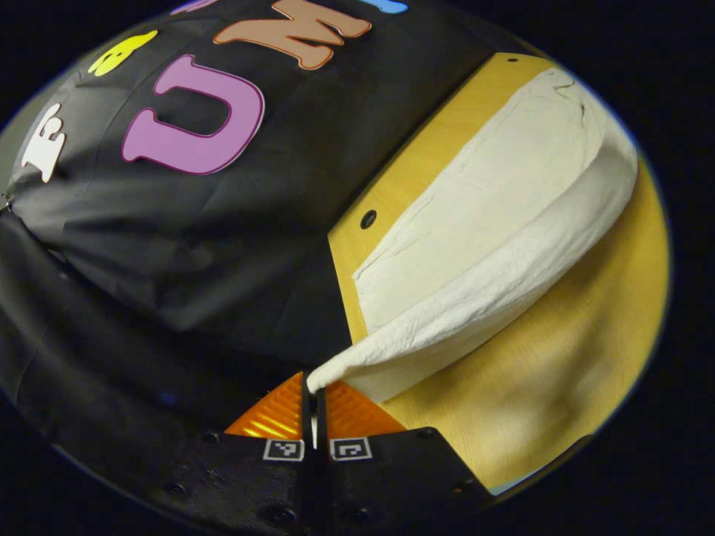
camera-to-pixel (207, 318) distance	25.4 inches
depth reading for pixel (222, 361)	26.2 inches
deeper of pixel (238, 187) and pixel (302, 249)	pixel (302, 249)
pixel (448, 217) z distance from camera	13.6 inches
pixel (297, 281) depth (from camera)	28.6 inches
camera depth of pixel (478, 166)	12.7 inches
